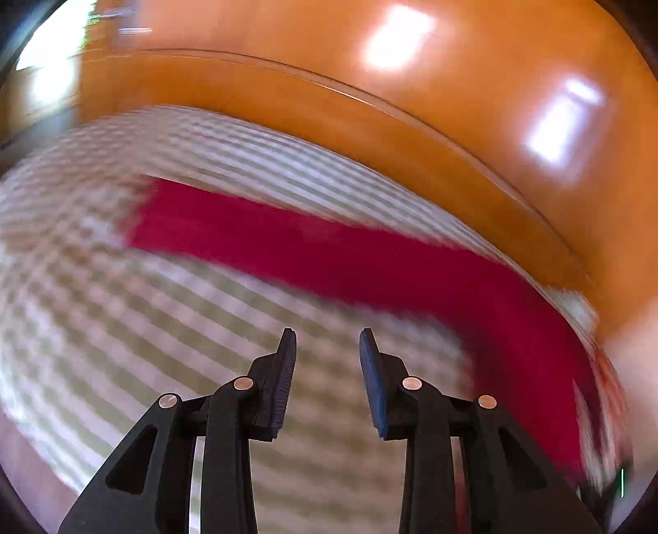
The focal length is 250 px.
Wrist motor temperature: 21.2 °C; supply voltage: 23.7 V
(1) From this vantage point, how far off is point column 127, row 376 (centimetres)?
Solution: 11.9
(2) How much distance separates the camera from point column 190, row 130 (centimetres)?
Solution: 31.5
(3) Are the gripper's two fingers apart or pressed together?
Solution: The two fingers are apart, with a gap between them.
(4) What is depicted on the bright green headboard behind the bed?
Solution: The headboard is orange-brown, not green, and appears plain.
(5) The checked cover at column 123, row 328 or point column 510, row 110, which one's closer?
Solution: checked cover at column 123, row 328
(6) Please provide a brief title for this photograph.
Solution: Robot gripper above a bed
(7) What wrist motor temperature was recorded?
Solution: 21.2 °C
